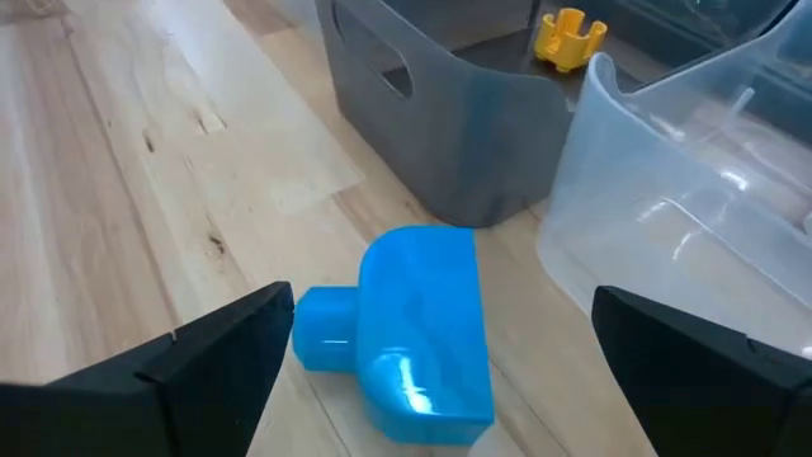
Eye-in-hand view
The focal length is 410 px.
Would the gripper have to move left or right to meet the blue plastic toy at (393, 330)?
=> left
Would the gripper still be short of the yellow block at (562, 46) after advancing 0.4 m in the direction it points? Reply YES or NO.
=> NO
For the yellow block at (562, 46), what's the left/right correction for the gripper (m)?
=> 0.084 m to the right
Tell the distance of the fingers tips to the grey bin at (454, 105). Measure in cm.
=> 6.2 cm
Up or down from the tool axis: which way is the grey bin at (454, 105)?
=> up
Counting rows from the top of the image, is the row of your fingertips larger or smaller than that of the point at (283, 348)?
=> smaller
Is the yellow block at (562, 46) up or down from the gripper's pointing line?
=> up
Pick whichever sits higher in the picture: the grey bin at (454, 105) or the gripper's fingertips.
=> the grey bin at (454, 105)
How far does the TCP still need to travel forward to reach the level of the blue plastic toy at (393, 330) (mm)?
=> 6 mm
